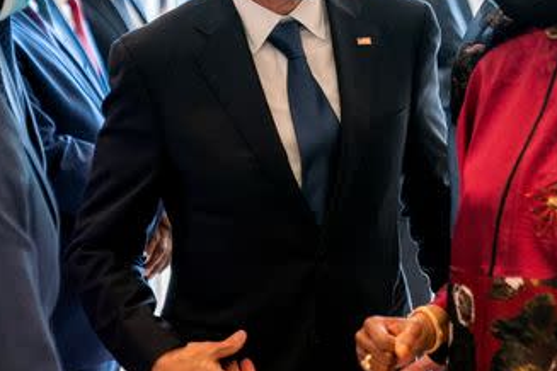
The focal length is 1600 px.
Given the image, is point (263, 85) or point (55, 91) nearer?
point (263, 85)

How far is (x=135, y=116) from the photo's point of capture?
2517 mm

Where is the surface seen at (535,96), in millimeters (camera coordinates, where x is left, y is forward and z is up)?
(-362, 2237, 126)

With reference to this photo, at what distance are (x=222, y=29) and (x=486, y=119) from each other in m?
0.49

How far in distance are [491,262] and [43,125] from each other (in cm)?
151

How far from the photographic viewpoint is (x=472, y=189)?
225 centimetres

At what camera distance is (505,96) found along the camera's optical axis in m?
2.29

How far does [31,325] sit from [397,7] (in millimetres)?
990

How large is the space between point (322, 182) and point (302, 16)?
29cm

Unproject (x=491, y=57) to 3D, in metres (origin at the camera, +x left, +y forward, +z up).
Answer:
(-0.32, 2.36, 0.19)

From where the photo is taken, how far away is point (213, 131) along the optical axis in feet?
8.18

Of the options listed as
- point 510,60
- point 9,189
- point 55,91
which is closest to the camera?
point 9,189

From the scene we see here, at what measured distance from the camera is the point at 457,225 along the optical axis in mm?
2279

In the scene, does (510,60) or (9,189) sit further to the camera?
(510,60)

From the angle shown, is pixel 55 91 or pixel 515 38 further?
pixel 55 91

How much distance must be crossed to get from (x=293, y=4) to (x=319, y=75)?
0.44 ft

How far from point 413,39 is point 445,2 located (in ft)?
12.2

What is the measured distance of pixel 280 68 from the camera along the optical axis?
2584 mm

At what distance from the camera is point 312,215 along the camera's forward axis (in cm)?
247

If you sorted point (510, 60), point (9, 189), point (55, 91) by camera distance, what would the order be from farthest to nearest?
point (55, 91) → point (510, 60) → point (9, 189)

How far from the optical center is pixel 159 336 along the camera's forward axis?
8.16ft

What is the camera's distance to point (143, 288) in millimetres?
2575

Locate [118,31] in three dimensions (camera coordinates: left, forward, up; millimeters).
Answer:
(476, 4754, 459)
